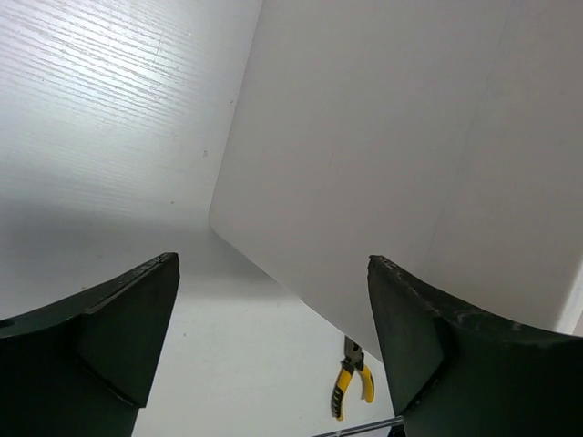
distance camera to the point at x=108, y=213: 294 millimetres.
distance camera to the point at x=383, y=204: 166 millimetres.
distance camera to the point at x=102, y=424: 91 millimetres.
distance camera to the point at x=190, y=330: 363 millimetres.
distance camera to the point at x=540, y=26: 120 millimetres.
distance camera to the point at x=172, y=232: 326 millimetres.
